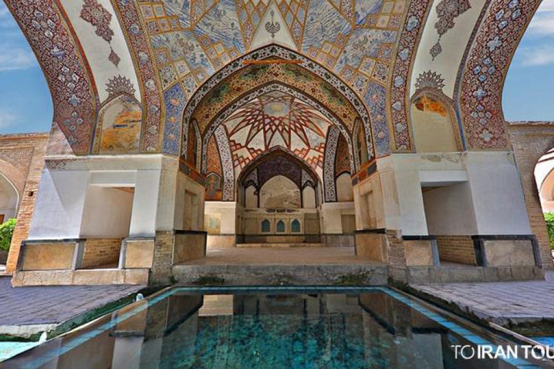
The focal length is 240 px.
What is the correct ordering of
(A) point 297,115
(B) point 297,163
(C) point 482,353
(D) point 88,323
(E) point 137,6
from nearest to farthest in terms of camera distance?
(C) point 482,353
(D) point 88,323
(E) point 137,6
(A) point 297,115
(B) point 297,163

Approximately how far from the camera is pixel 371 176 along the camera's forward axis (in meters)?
5.28

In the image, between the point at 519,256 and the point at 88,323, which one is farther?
the point at 519,256

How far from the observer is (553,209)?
11617mm

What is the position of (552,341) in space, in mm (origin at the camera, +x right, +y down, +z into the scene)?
(2406, 1368, 2107)

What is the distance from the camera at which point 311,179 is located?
13641mm

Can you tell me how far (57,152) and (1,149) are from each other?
420 centimetres

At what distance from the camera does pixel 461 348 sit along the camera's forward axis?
183 cm

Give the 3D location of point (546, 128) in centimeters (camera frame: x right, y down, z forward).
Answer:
(684, -143, 612)

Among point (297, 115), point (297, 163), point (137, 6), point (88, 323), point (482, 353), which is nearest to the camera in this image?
point (482, 353)

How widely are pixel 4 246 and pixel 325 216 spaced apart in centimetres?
1137

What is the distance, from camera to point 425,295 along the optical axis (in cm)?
345

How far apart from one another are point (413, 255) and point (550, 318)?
6.62ft

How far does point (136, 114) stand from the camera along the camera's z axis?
16.8ft

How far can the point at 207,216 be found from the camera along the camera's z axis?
1169 centimetres

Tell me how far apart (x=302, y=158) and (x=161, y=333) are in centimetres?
1040

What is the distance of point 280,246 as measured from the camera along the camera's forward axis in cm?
1212

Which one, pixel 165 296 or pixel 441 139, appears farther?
pixel 441 139

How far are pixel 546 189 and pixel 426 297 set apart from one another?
13.9 meters

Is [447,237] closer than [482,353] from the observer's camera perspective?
No

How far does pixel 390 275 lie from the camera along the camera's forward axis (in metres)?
4.33

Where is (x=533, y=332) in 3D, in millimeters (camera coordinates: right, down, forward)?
(2409, 1387, 2262)

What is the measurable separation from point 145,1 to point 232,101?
2526 millimetres
